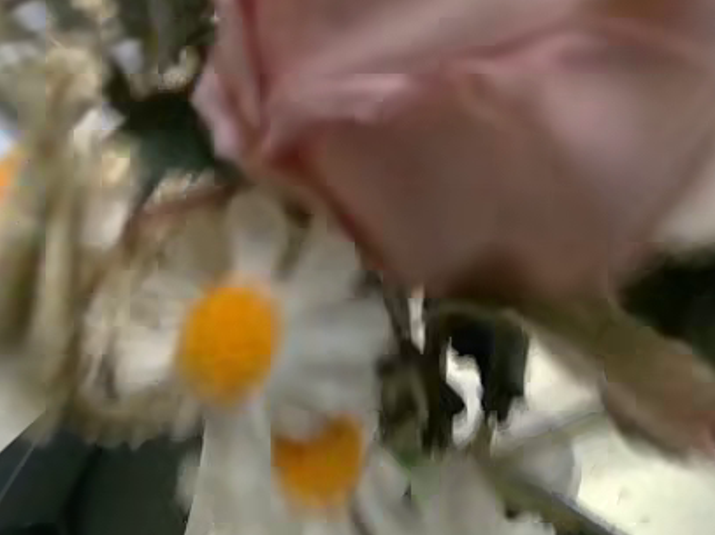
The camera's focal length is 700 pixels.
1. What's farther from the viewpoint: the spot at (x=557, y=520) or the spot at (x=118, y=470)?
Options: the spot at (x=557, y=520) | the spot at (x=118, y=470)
the spot at (x=557, y=520)
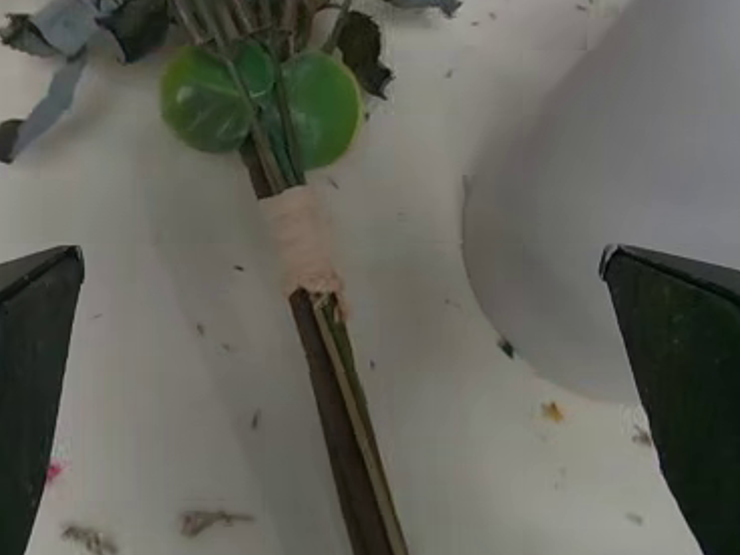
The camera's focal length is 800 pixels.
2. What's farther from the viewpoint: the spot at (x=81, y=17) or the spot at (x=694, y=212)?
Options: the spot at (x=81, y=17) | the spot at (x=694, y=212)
the spot at (x=81, y=17)
